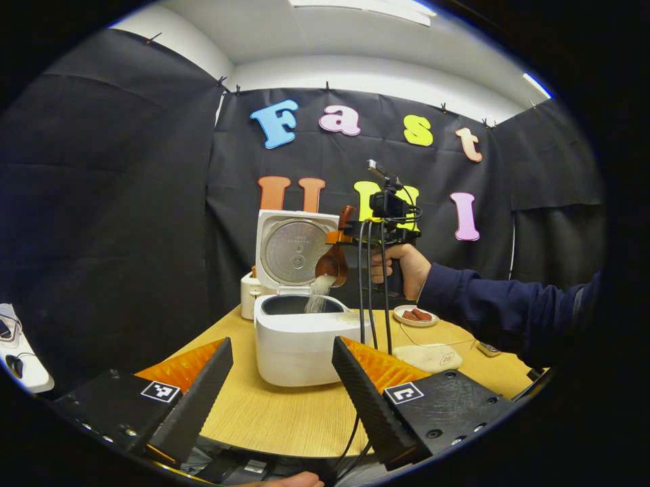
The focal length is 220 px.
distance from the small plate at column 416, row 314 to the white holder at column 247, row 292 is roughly 25.8in
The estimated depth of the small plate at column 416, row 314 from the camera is 30.7in.
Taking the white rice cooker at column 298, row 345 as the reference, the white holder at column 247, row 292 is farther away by 12.9in.
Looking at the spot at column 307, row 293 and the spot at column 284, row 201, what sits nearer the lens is the spot at column 307, row 293.
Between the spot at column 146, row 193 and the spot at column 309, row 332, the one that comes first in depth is the spot at column 309, row 332.
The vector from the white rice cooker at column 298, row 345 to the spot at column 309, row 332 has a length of 1.3in.
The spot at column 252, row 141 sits 37.3in from the camera.
